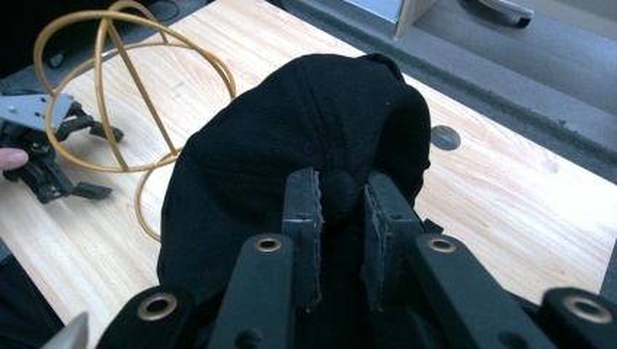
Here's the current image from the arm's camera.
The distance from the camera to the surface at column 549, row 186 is 44.9 centimeters.
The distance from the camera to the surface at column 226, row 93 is 52.7 centimeters.
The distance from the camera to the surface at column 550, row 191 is 44.5 centimeters.
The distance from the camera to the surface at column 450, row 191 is 44.0 centimeters.
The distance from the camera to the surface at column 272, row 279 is 6.1 centimeters.
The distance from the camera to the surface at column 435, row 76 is 144.4 centimeters.
